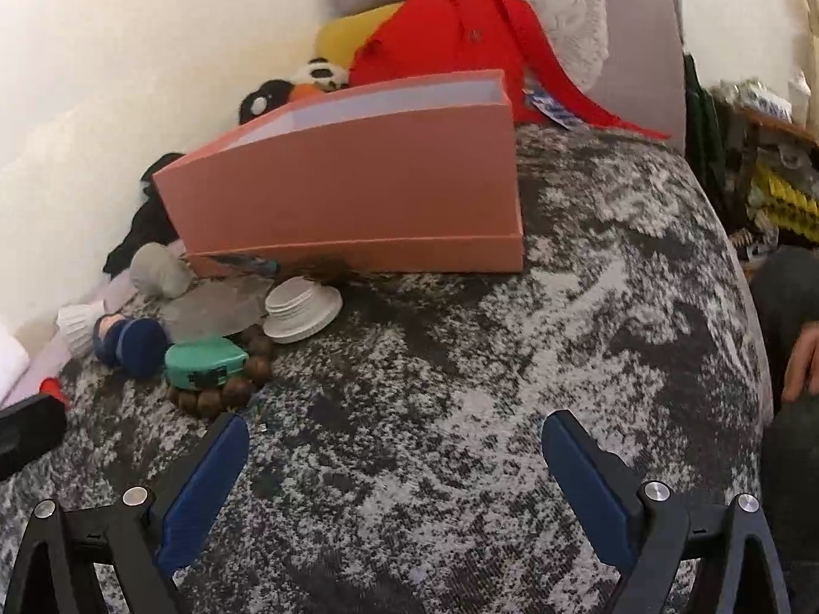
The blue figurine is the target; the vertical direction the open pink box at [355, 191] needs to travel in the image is down.
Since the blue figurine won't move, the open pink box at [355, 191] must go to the left in the image to meet it.
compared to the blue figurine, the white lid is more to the right in this shot.
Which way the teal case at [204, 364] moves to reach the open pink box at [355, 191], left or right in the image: right.
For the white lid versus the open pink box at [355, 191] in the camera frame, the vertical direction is down.
